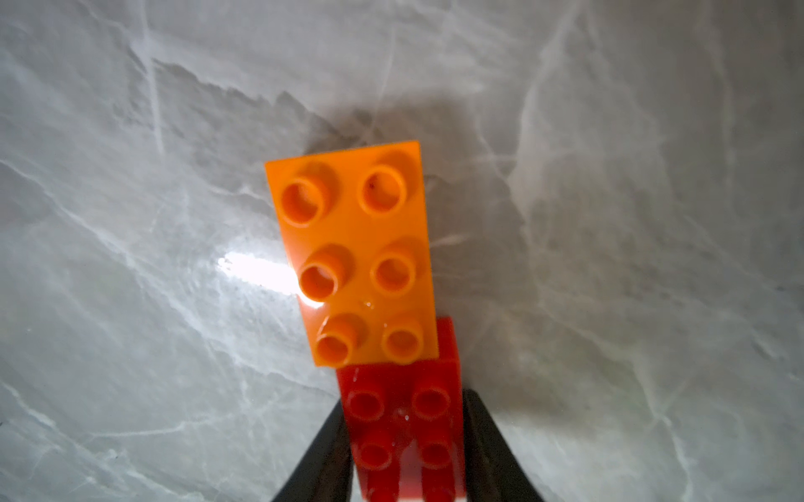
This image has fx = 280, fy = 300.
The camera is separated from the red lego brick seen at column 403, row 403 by 76 mm.
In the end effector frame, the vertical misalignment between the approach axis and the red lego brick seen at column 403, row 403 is 19 mm up.
